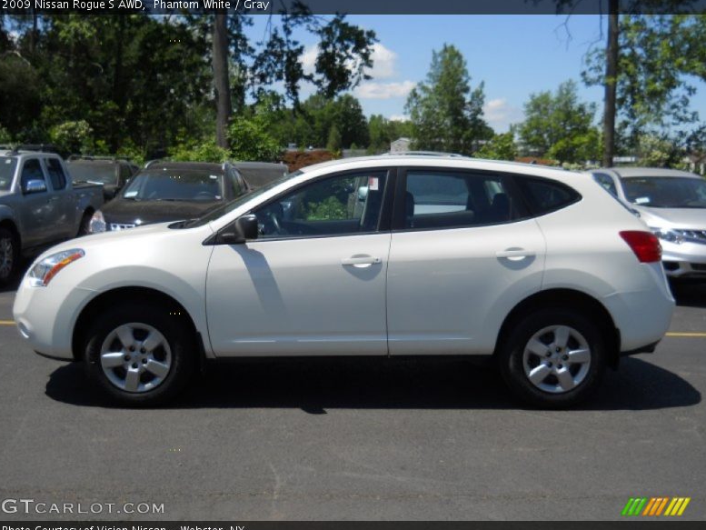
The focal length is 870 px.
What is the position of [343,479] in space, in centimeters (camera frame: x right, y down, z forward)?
(-5, 120, 490)

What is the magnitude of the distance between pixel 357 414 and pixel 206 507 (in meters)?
1.85

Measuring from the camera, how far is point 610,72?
77.4ft

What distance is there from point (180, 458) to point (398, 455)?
1.30 m

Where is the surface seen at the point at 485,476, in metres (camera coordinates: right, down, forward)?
(0.76, 1.21, 4.99)

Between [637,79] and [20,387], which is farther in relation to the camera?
[637,79]

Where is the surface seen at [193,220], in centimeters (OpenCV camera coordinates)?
(-123, -34, 675)

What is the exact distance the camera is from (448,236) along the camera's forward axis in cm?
610

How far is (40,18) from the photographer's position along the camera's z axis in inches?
1933

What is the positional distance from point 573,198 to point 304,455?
2.70 meters

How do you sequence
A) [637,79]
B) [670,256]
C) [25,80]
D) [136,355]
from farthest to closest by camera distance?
[25,80]
[637,79]
[670,256]
[136,355]

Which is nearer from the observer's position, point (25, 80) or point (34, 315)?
point (34, 315)

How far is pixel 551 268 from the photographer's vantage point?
6.05m

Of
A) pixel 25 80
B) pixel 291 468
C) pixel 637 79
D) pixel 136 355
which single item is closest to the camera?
pixel 291 468

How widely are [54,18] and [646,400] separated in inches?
1639

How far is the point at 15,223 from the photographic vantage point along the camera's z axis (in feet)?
39.4

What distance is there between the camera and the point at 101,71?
164ft

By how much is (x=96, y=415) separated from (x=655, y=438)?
3.73 m

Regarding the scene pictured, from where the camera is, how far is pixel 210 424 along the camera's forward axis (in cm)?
584

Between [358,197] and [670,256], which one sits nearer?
[358,197]

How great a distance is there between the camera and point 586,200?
20.6ft

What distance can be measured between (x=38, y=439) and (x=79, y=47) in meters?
47.4

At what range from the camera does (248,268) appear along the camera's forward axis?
5983mm
